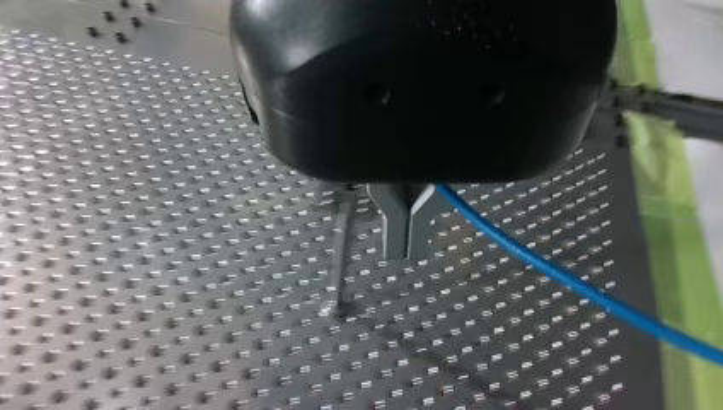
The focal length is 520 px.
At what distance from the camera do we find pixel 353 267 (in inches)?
14.85

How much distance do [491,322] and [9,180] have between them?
37.7 cm

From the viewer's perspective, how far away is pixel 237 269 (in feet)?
1.207

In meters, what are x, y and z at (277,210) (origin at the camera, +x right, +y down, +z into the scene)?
(-0.070, -0.008, 0.403)

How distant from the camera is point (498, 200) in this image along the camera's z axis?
16.89 inches

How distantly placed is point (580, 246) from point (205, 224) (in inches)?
11.40

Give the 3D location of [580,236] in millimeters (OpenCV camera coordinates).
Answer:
(170, 12, 415)

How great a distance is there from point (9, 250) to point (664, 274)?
1.565 feet

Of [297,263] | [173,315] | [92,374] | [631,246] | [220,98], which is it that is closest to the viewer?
[92,374]

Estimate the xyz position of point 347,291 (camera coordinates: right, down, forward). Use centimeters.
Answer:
(-1.4, 4.9, 36.4)

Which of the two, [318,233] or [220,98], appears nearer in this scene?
[318,233]

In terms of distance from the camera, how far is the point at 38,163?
413 mm

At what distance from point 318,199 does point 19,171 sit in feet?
0.766

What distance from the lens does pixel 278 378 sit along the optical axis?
1.056 feet

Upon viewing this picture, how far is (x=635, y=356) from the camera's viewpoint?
13.89 inches

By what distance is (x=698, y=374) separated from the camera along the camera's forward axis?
348 millimetres

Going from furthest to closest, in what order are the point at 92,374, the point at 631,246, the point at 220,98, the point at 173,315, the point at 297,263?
the point at 220,98 > the point at 631,246 > the point at 297,263 > the point at 173,315 > the point at 92,374

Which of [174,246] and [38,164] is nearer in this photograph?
[174,246]

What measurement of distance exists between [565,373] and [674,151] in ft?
0.862

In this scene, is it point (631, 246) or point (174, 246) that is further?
point (631, 246)

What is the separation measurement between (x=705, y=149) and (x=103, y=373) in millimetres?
524

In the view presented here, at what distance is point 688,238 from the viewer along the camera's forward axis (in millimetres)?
421

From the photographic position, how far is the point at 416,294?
36.7 centimetres
